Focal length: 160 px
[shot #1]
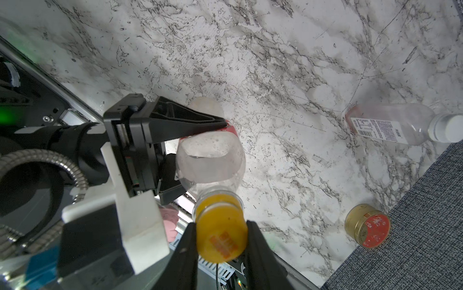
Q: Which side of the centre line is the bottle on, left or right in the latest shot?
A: right
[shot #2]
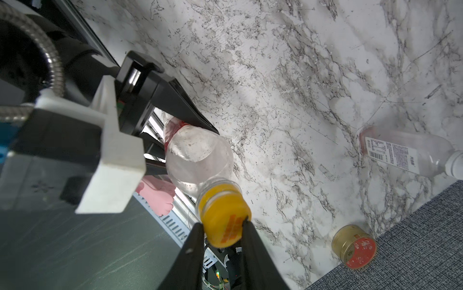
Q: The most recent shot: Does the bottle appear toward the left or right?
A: right
